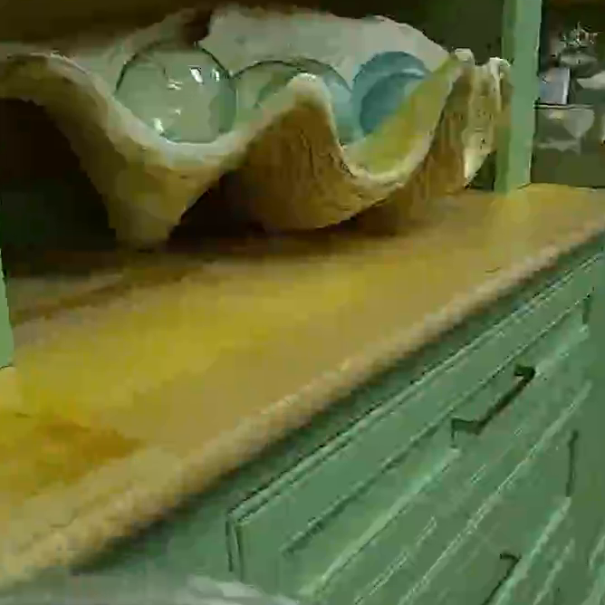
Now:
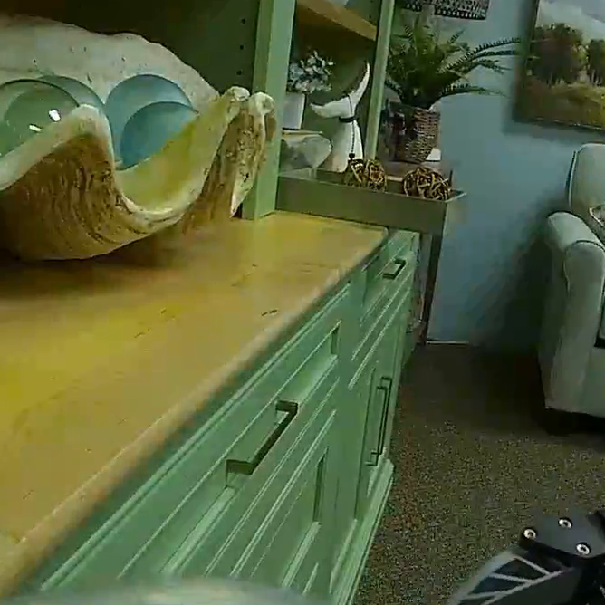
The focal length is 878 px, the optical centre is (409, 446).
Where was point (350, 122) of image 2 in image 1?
out of view
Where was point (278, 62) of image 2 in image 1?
[527, 32]
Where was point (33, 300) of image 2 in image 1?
[268, 265]
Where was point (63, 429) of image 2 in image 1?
[259, 370]
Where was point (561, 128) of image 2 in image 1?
out of view
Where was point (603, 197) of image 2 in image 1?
out of view
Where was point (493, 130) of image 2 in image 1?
out of view
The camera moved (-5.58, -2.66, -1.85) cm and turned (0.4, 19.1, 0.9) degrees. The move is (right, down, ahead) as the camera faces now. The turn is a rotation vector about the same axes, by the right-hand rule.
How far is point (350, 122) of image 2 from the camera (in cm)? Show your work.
In image 1: out of view, so can't triangulate
Depth: about 175.2 cm
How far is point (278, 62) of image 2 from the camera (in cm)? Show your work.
In image 1: (527, 32)
Lens distortion: too large to triangulate
Depth: about 111.3 cm
